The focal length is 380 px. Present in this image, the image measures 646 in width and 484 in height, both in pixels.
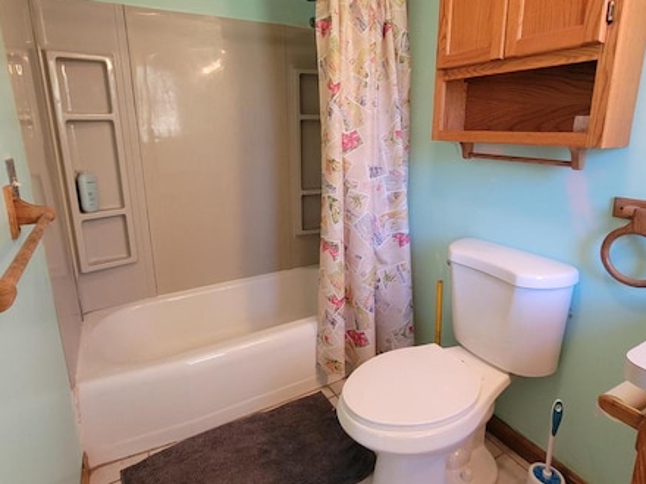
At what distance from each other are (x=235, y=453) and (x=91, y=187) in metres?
1.44

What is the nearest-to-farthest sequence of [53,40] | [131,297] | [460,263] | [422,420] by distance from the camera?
1. [422,420]
2. [460,263]
3. [53,40]
4. [131,297]

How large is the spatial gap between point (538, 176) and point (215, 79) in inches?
67.5

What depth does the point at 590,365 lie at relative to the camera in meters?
1.28

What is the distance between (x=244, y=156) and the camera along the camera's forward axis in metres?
2.28

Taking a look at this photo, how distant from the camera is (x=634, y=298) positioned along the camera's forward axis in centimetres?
113

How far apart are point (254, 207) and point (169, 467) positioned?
1.39 m

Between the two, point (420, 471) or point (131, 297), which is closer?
point (420, 471)

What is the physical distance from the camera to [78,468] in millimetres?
1432

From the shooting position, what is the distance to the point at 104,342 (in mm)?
1945

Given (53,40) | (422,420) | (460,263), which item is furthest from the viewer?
(53,40)

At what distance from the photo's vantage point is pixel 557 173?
1.26 m

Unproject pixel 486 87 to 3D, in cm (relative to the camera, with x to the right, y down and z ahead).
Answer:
(65, -62, 147)

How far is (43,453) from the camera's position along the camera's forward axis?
1.04 meters

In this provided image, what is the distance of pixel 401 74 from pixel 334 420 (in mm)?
1614

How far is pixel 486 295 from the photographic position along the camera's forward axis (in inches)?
53.4

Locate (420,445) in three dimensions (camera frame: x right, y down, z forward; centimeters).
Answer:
(28, 57, 113)

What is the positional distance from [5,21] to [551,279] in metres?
1.91

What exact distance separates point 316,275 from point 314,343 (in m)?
0.75

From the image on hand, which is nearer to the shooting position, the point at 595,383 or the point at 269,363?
the point at 595,383

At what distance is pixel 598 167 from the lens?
1.15 metres

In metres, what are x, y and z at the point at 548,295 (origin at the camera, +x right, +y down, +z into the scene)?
(0.72, 0.17, 1.23)
